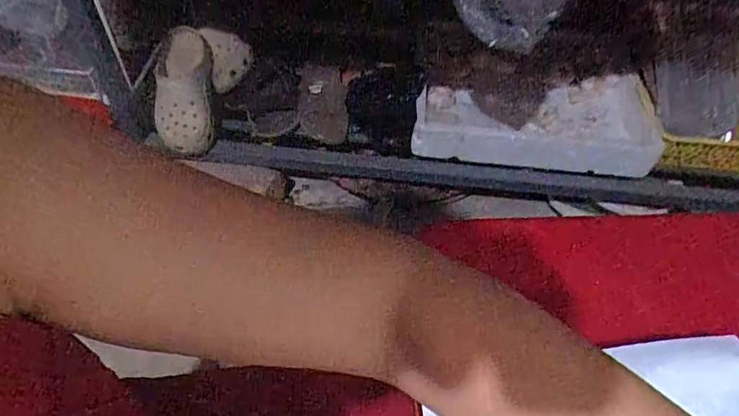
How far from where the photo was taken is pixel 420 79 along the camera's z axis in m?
0.870

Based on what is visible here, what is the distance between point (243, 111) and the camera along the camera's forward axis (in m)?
0.951

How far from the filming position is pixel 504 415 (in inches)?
9.07

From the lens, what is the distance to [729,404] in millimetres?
283

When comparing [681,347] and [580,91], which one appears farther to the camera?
[580,91]

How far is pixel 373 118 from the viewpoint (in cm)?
99.6

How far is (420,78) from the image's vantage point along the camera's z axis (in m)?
0.868

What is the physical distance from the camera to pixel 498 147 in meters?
0.917

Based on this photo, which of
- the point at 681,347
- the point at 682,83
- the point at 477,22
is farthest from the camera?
the point at 682,83

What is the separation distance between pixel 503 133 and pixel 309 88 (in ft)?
1.138

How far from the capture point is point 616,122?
966 mm

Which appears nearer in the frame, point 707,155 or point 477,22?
point 477,22

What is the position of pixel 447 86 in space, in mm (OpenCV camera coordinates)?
(144, -225, 940)

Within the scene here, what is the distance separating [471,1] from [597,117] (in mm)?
475

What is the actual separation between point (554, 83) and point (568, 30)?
11.1cm

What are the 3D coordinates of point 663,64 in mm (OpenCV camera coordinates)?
(533, -260, 924)

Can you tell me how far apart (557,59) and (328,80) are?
17.45 inches

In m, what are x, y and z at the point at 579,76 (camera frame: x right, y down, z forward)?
(0.406, -0.254, 0.987)

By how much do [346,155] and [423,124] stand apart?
0.525 ft

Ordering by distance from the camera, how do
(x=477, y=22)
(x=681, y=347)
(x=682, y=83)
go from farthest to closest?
(x=682, y=83) > (x=477, y=22) > (x=681, y=347)

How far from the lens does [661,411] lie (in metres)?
0.220

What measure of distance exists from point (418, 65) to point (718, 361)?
2.096 ft
